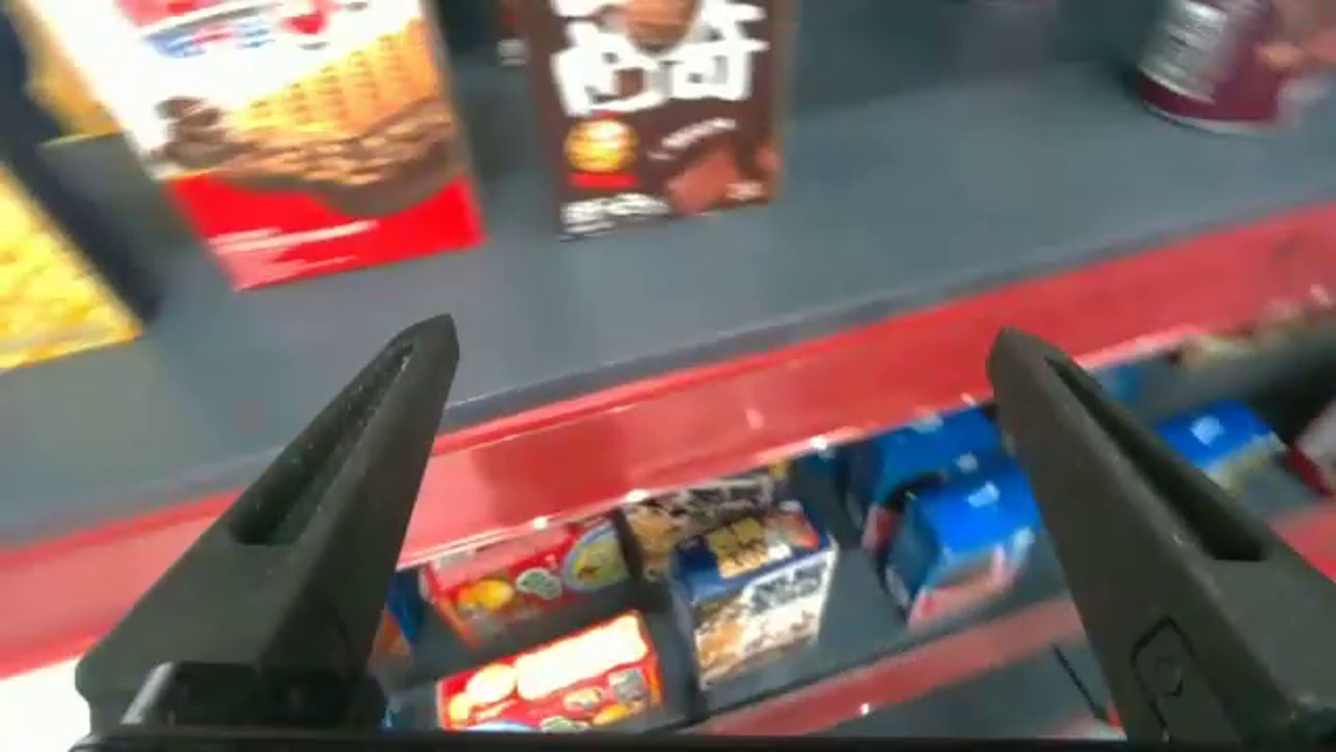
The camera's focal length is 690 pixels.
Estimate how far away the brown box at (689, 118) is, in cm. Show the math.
True size ≈ 8.9 cm
Edges: (541, 118), (779, 118)
Apparent size = 779 - 541 = 238 px
Depth = focal length · true size / apparent size = 690 · 8.9 / 238 = 25.8 cm
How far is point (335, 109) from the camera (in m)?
0.223
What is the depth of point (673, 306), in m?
0.247
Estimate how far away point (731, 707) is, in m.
0.550
